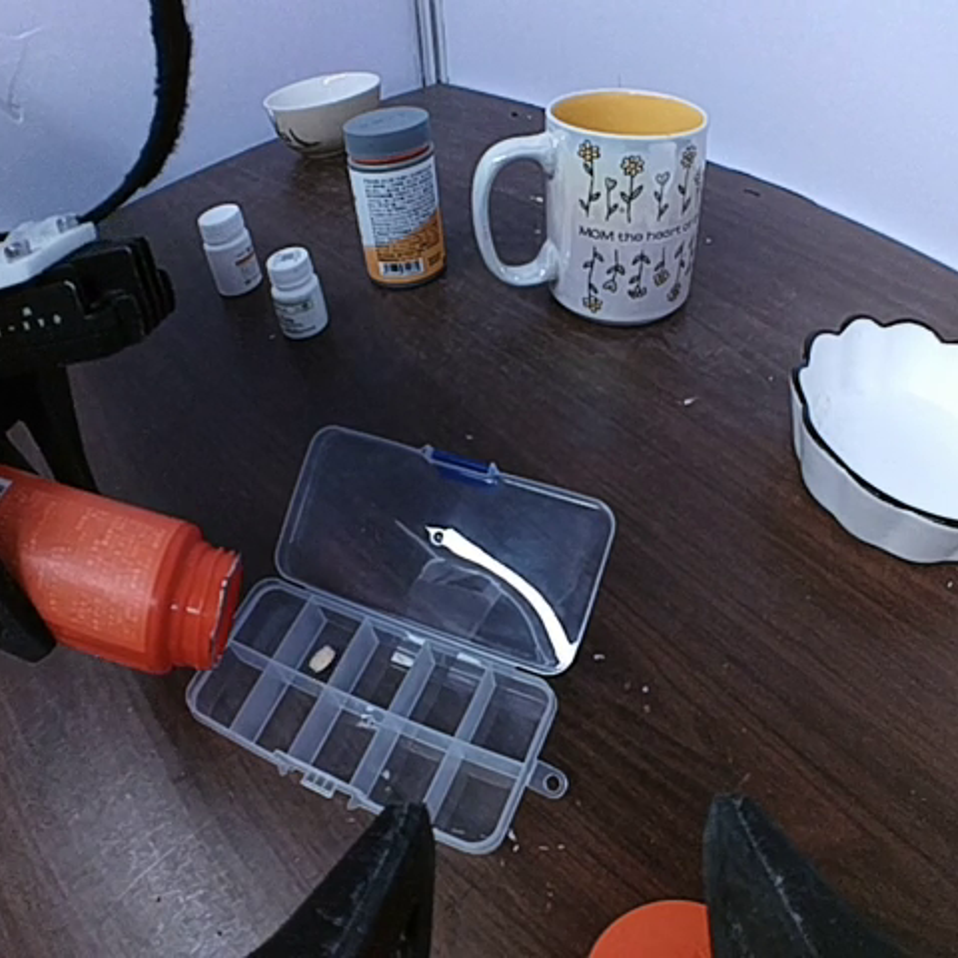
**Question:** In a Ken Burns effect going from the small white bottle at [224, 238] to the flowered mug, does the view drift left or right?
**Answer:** right

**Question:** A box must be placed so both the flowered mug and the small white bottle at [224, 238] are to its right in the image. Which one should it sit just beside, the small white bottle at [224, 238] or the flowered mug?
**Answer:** the small white bottle

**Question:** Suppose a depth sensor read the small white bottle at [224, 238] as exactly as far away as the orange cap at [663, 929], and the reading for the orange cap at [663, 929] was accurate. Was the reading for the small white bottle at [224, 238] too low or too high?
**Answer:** too low

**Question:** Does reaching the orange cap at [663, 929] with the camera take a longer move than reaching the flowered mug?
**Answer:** no

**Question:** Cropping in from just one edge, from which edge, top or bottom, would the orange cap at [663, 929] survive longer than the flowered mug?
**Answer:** top

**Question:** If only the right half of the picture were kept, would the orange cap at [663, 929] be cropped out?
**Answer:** no

